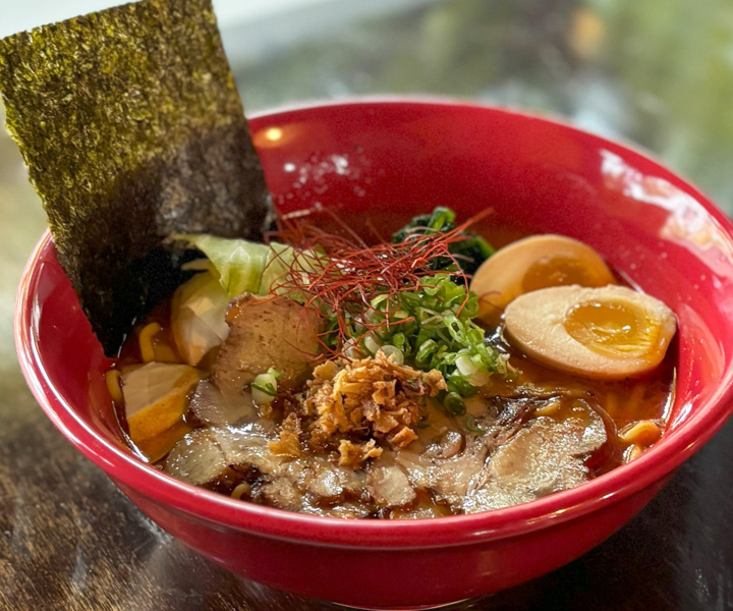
Which has the bigger maximum extent, the egg yolk at (613, 329) or the soft boiled egg at (591, 330)? Use a full sentence.
In the comparison of the egg yolk at (613, 329) and the soft boiled egg at (591, 330), the larger is the soft boiled egg.

Estimate the distance from the camera to the pork slice at (538, 461). A rough figure will do. Use a full sentence.
Along the camera's viewing axis, the pork slice at (538, 461) is 0.30 meters out.

